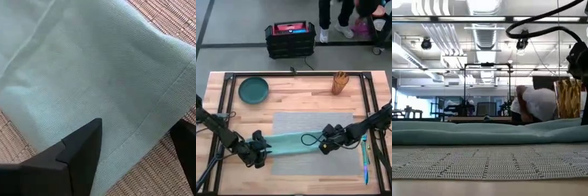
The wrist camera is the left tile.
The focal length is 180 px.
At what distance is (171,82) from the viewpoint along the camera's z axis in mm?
102

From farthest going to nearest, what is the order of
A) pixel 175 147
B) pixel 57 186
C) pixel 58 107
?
pixel 58 107, pixel 175 147, pixel 57 186

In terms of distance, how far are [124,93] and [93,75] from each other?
27 millimetres

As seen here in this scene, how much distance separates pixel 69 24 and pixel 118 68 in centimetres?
5.2

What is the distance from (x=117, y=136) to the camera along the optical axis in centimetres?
11.8

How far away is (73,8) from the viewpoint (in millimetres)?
136

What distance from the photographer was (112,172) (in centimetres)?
11.5

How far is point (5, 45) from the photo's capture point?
0.529ft

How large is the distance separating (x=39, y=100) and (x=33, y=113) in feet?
0.036

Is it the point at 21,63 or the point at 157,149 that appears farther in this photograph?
the point at 21,63

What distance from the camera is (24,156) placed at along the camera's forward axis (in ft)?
0.483

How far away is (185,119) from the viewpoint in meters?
0.103

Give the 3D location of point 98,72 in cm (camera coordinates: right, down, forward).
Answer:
(0.1, -1.8, 12.8)

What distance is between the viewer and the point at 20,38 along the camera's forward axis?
0.508ft

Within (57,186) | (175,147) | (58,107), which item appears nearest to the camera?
(57,186)

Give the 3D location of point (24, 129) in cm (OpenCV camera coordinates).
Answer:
(-5.5, 2.4, 14.7)

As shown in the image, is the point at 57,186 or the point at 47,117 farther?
the point at 47,117

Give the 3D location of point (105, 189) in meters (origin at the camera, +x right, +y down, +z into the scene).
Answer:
(0.005, 0.059, 0.116)

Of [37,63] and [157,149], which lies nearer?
[157,149]

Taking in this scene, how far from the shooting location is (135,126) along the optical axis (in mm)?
114

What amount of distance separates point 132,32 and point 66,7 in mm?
58

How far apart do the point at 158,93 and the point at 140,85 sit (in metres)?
0.013

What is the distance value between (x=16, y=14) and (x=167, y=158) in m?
0.160
